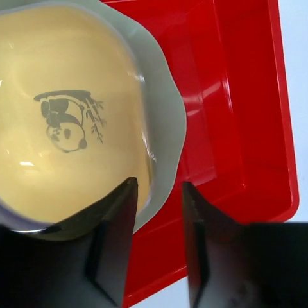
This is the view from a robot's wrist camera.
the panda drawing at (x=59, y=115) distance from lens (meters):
0.226
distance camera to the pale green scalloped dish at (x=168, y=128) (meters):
0.232
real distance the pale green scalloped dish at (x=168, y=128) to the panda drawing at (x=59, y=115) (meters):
0.097
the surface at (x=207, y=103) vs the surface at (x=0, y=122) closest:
surface at (x=0, y=122)
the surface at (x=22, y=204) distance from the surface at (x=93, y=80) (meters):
0.121
